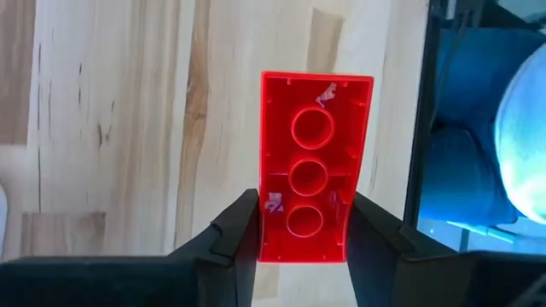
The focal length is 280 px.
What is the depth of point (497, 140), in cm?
53.3
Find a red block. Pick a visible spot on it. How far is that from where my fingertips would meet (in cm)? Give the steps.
Where the fingertips would meet: pixel (300, 204), depth ≈ 11.0 cm
Red block: pixel (316, 105), depth ≈ 8.5 cm
Forward = object depth - fingertip depth = 8.5 - 11.0 = -2.5 cm
Right of the fingertips ≈ 0.3 cm
Down from the fingertips ≈ -3.5 cm
Total distance = sqrt(forward^2 + right^2 + down^2) = sqrt((-2.5)^2 + 0.3^2 + (-3.5)^2) = 4.3 cm
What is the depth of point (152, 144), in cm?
19.4
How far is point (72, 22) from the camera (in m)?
0.17
